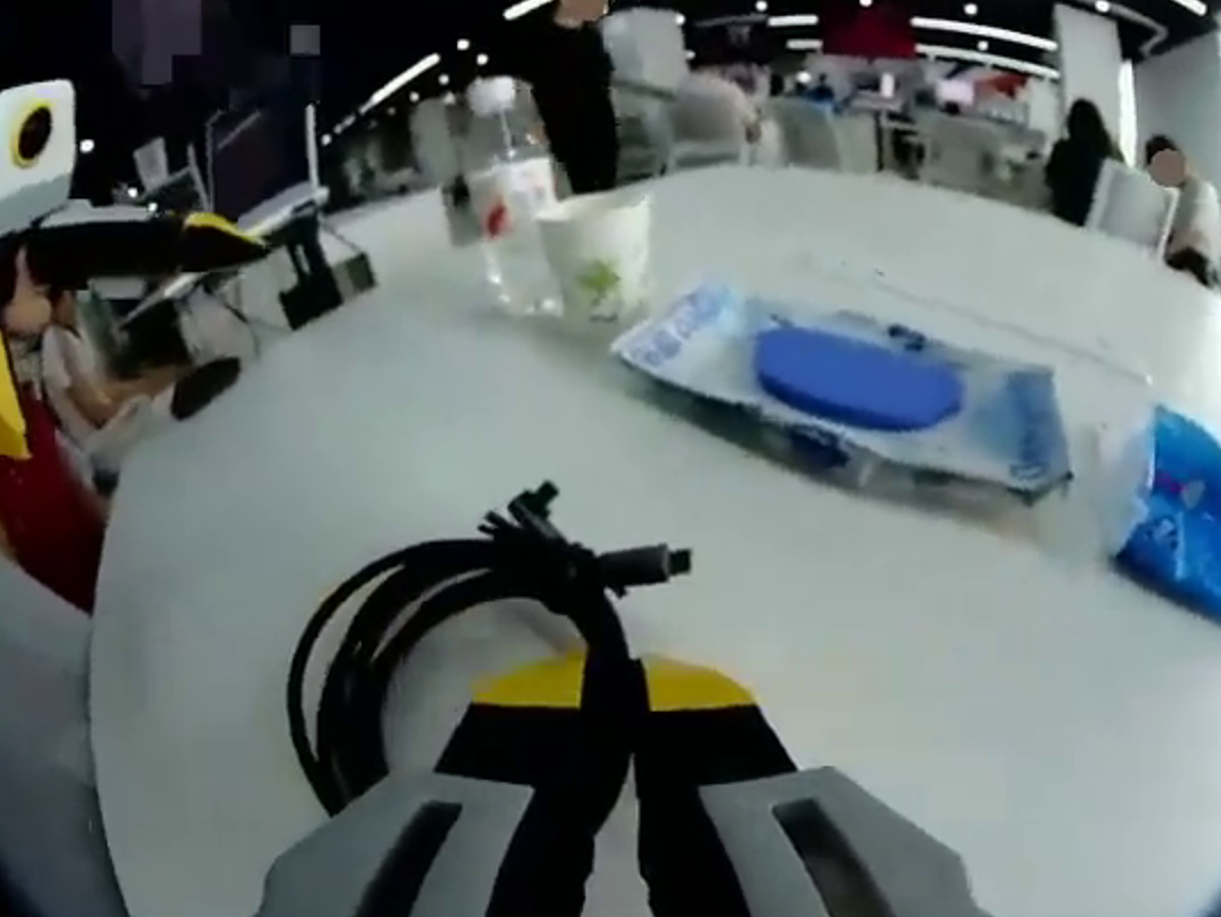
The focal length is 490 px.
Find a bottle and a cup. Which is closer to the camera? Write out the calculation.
Bottle: at (508, 170), depth ≈ 27.8 cm
Cup: at (595, 236), depth ≈ 24.3 cm
Depths: 24.3 < 27.8
Closer to the camera: cup
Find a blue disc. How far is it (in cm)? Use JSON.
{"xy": [860, 385], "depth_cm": 19.1}
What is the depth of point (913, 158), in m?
1.946
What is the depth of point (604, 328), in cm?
28.2
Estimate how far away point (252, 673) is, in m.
0.135
